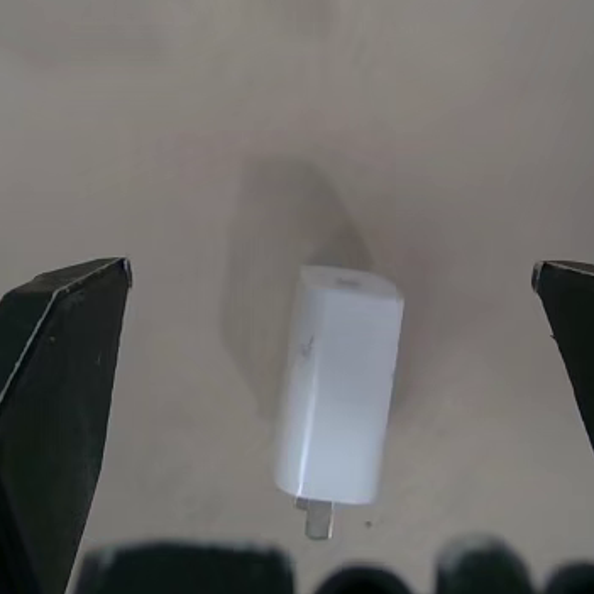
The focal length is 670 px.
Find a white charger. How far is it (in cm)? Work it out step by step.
Position in the image: (349, 312)
Edge pixels: (283, 397), (389, 412)
Span in pixels = sqrt((389 - 283)^2 + (412 - 397)^2) = 107 px
True span ≈ 2.3 cm
Distance from the camera = focal length * true span / span in pixels = 670 * 2.3 / 107 = 14.4 cm
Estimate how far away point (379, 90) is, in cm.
17.1
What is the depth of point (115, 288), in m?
0.098
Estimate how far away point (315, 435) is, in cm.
14.1
